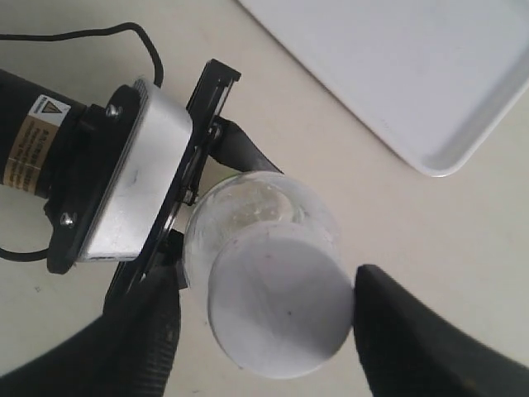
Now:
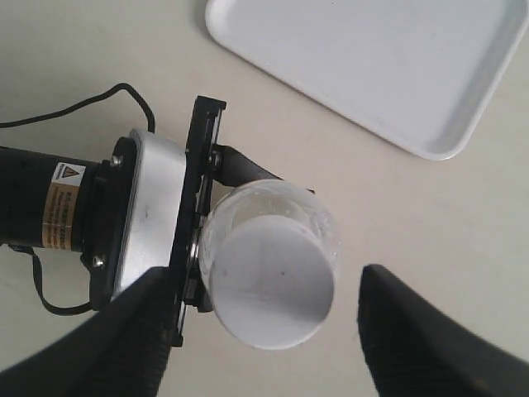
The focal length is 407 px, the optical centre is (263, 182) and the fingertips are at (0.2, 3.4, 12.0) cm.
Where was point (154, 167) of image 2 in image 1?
[155, 129]
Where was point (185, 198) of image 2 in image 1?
[179, 170]
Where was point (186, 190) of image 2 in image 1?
[182, 162]
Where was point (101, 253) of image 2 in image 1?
[72, 211]
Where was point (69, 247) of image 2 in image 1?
[32, 191]
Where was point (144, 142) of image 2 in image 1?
[150, 98]
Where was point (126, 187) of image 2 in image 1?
[119, 143]
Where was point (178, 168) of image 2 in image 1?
[181, 136]
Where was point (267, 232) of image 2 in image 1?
[280, 247]
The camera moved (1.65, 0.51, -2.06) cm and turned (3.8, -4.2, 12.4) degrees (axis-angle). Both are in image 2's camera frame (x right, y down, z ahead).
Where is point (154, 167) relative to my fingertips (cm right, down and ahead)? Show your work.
Same point in image 1: (155, 129)
Lens distortion: small
Corrected for the turn = (155, 129) rotated by (-3.8, 4.2, -12.4) degrees = (181, 177)
Disparity in x = 181 - 154 = 27 px
Pixels from centre = 181 - 263 = -82 px
Depth = (focal length · move right - pixels from centre · move ahead) / disparity = (407 · 1.65 - (-82) · (-2.06)) / 27 = (671.55 - 168.92) / 27 = 502.63 / 27 = 18.6 cm
Right of the camera = (x - centre x) · depth / focal length = (154 - 263) · 18.6 / 407 = -5.0 cm
Down from the camera = (y - centre y) · depth / focal length = (167 - 182) · 18.6 / 407 = -0.7 cm
From the fingertips = (right, down, depth) - fingertips = (-5.0, -0.7, 18.6) - (0.2, 3.4, 12.0) = (-5.2, -4.1, 6.6) cm
Between the fingers? no
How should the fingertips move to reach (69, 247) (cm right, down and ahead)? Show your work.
Same point in image 1: (32, 191)
Lens distortion: small
Corrected for the turn = (32, 191) rotated by (-3.8, 4.2, -12.4) degrees = (78, 262)
Disparity in y = 262 - 247 = 15 px
Pixels from centre = 262 - 182 = 80 px
Depth = (focal length · move down - pixels from centre · move ahead) / disparity = (407 · 0.51 - 80 · (-2.06)) / 15 = (207.57 - (-164.8)) / 15 = 372.37 / 15 = 24.8 cm
Right of the camera = (x - centre x) · depth / focal length = (69 - 263) · 24.8 / 407 = -11.8 cm
Down from the camera = (y - centre y) · depth / focal length = (247 - 182) · 24.8 / 407 = 4.0 cm
From the fingertips = (right, down, depth) - fingertips = (-11.8, 4.0, 24.8) - (0.2, 3.4, 12.0) = (-12.0, 0.6, 12.8) cm
Between the fingers? no
